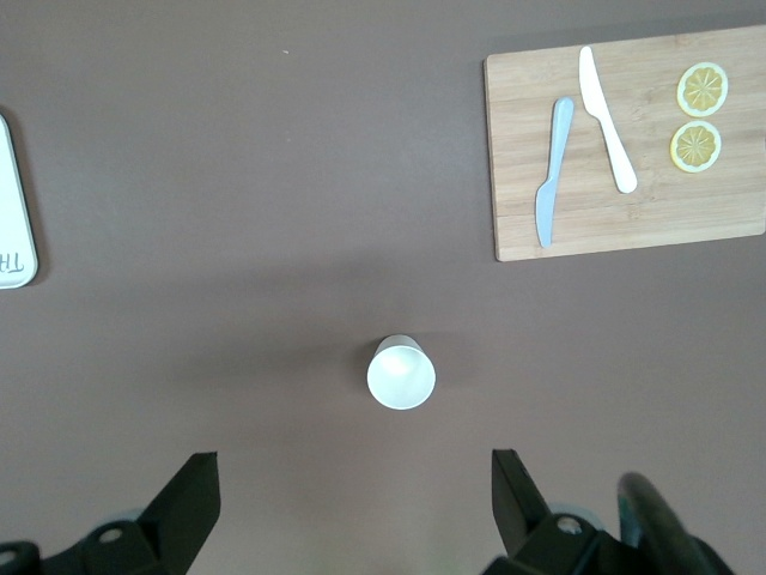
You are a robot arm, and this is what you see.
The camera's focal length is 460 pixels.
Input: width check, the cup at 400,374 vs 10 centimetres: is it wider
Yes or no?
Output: no
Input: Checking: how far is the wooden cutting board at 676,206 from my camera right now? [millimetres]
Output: around 561 millimetres
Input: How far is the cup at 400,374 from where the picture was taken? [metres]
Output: around 0.539 metres
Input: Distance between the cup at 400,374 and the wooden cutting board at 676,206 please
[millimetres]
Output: around 394 millimetres
